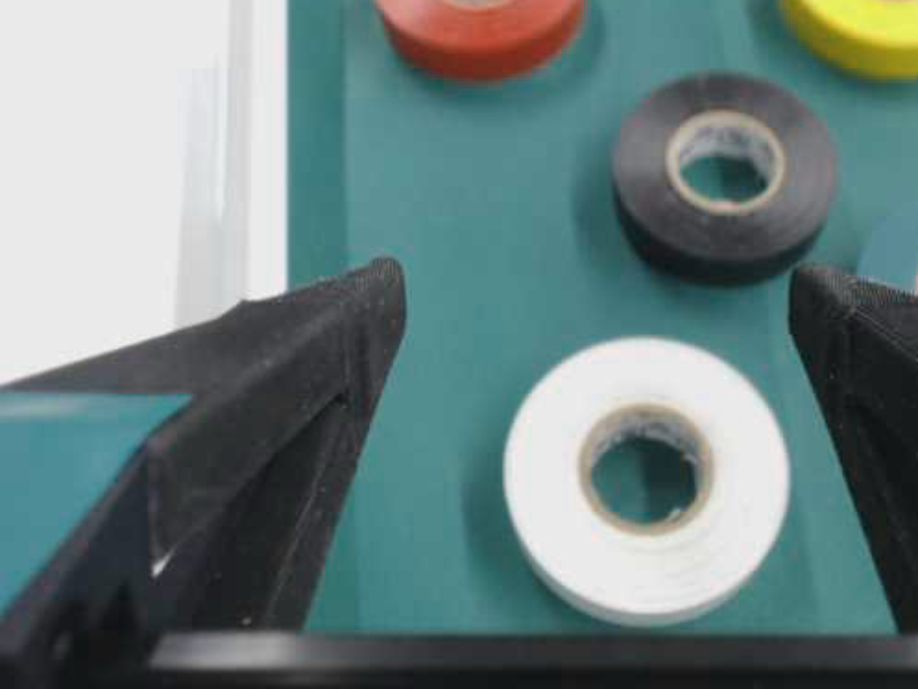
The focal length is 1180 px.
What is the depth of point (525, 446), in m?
0.319
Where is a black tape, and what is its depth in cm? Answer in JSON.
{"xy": [752, 244], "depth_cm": 35.1}
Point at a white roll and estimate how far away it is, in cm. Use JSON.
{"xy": [630, 573], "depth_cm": 30.2}
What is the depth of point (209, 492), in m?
0.104
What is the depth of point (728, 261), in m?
0.348
